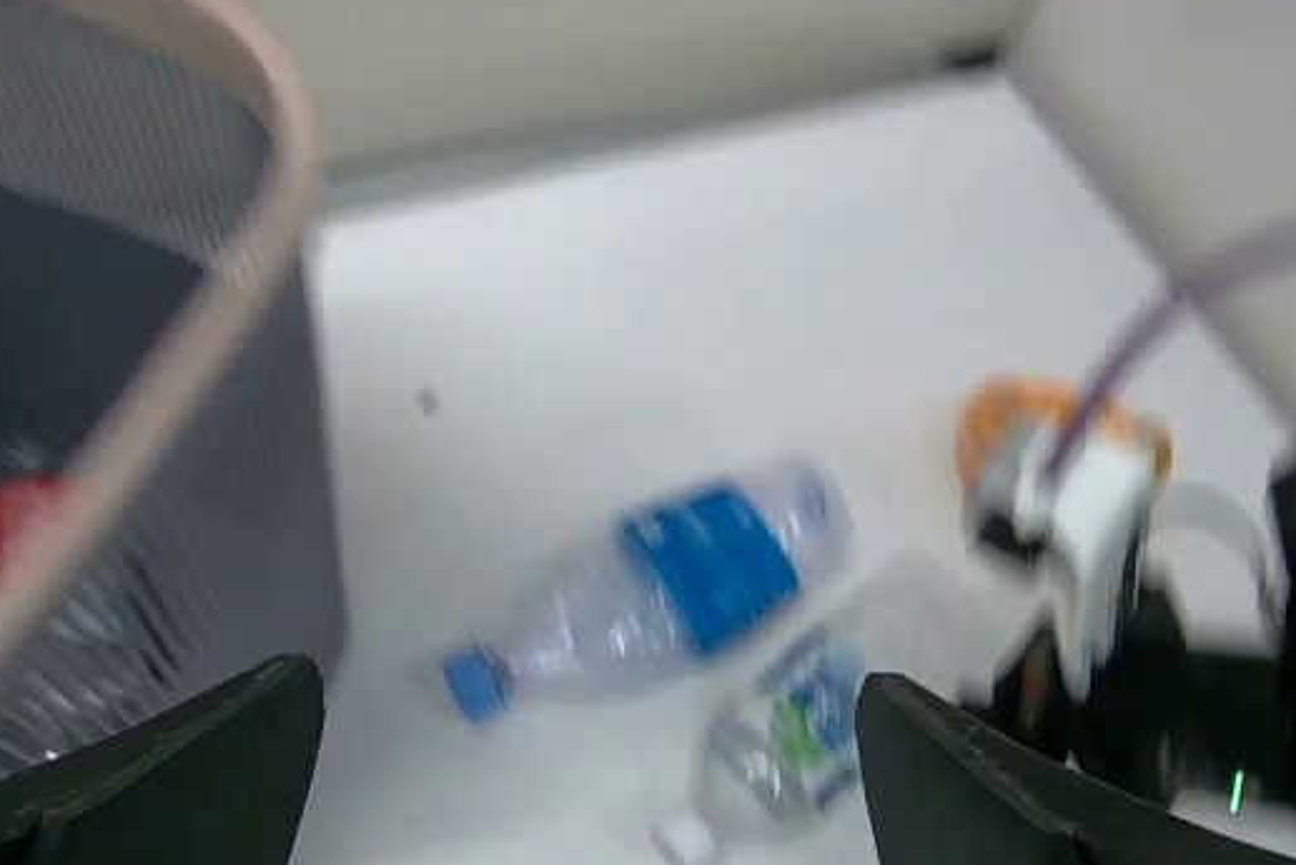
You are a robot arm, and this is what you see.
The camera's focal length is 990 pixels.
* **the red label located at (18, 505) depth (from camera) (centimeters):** 43.9
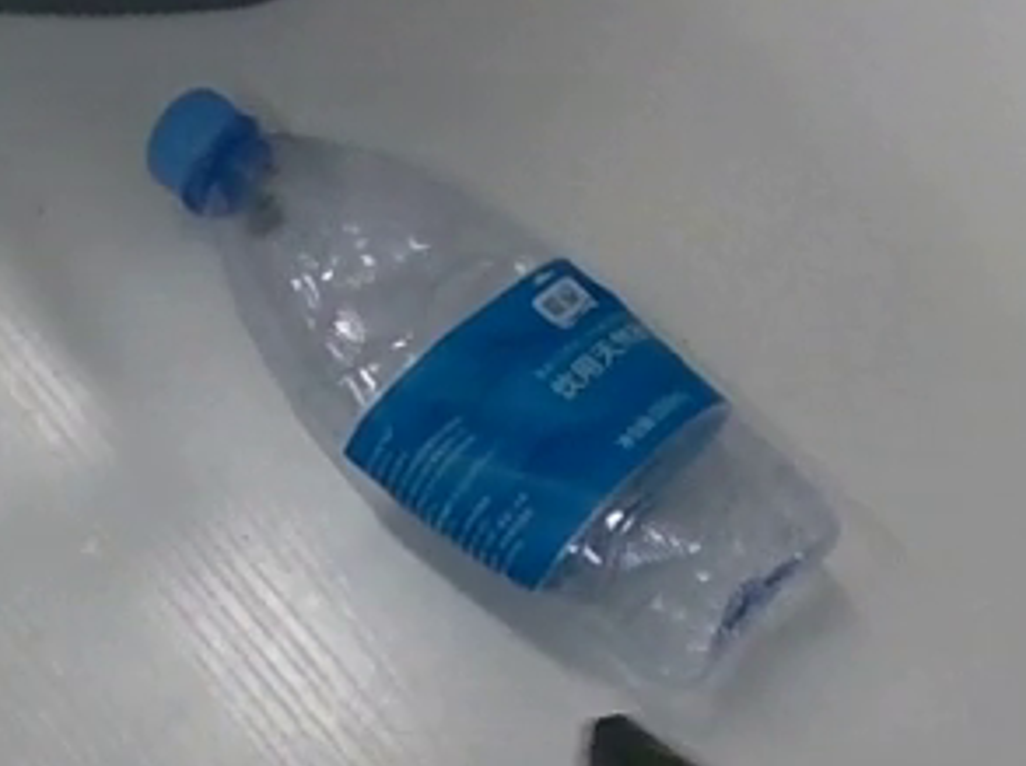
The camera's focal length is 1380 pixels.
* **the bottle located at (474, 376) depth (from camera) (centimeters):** 35.2
